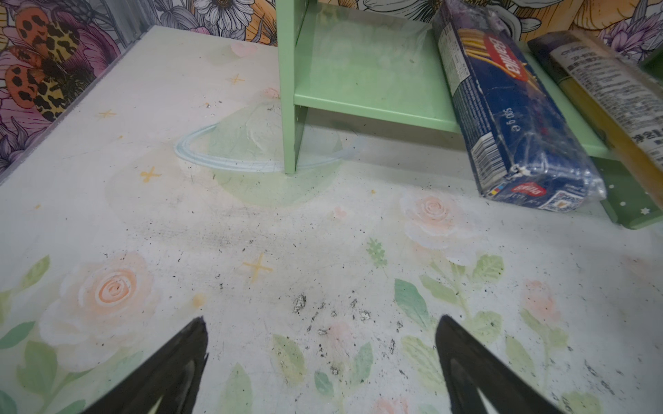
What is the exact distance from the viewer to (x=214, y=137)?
1.113ft

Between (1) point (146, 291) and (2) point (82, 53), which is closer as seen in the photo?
(1) point (146, 291)

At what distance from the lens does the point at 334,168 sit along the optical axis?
1.090 feet

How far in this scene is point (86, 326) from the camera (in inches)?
8.43

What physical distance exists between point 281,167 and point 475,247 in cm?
27.0

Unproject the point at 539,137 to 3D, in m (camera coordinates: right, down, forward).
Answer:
(0.154, -0.042, 0.166)

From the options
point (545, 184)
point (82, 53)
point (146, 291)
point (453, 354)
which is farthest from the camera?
point (82, 53)

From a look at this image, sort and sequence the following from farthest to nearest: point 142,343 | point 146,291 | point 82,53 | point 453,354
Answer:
point 82,53, point 146,291, point 142,343, point 453,354

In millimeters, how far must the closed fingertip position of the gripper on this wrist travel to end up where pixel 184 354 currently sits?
51

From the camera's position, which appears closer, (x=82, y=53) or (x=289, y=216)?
(x=289, y=216)

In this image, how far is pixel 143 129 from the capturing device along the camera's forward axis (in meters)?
0.335

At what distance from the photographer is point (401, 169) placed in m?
0.343

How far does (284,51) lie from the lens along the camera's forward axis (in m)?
0.185

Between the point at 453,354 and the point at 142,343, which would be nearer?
the point at 453,354

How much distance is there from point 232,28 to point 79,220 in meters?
0.418

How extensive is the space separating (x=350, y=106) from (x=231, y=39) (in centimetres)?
40.1

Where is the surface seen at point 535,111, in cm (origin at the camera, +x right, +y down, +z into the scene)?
(16.8, -6.6, 18.4)

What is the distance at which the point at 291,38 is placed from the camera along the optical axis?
0.178 meters

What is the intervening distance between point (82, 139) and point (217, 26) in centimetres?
31.8

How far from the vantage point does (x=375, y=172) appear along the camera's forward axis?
336mm

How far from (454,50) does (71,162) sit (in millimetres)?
477

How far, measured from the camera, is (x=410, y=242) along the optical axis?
11.25 inches

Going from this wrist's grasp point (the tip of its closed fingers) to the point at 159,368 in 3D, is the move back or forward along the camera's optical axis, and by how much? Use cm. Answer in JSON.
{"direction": "back", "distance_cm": 2.7}

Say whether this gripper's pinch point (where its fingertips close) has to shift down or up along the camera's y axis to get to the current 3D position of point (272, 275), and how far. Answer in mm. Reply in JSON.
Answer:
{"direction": "down", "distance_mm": 25}

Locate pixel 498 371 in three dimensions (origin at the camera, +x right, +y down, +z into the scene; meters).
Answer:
(0.050, 0.046, 0.066)

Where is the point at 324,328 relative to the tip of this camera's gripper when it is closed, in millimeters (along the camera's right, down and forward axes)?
(0, 68, 135)

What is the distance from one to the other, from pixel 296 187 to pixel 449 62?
0.219 metres
